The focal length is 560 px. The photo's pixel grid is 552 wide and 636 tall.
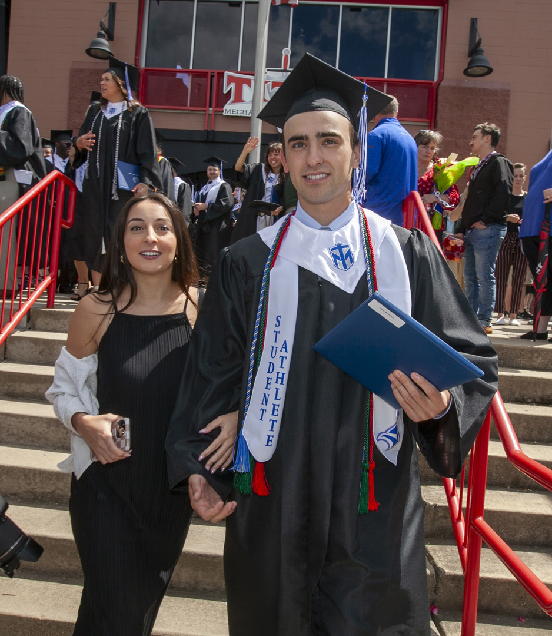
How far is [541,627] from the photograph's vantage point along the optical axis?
275 centimetres

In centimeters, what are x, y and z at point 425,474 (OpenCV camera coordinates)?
(93, 97, 349)

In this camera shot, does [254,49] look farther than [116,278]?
Yes

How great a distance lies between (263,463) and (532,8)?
1410 cm

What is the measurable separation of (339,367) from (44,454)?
8.90 ft

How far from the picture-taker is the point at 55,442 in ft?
12.2

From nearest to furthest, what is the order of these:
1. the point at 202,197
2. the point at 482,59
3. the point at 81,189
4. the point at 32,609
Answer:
the point at 32,609, the point at 81,189, the point at 202,197, the point at 482,59

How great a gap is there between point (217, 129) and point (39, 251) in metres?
9.48

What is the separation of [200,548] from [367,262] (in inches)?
79.4

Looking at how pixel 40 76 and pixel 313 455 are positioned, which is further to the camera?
pixel 40 76

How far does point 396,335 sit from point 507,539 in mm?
2367

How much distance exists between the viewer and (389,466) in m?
1.66

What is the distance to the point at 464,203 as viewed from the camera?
565cm

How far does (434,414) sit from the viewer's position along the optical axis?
58.2 inches

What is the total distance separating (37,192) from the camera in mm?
4664

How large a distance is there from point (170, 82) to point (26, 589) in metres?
12.8

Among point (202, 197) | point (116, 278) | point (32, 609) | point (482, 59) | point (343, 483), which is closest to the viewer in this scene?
point (343, 483)

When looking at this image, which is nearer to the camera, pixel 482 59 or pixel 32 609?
pixel 32 609

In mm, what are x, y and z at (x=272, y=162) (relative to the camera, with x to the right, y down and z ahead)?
(-41, -1676, 6062)

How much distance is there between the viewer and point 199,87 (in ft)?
44.1

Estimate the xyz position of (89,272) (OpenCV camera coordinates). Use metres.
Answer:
(-1.88, -0.45, 5.69)

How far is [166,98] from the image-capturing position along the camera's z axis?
13.6m

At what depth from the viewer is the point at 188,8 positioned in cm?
1366
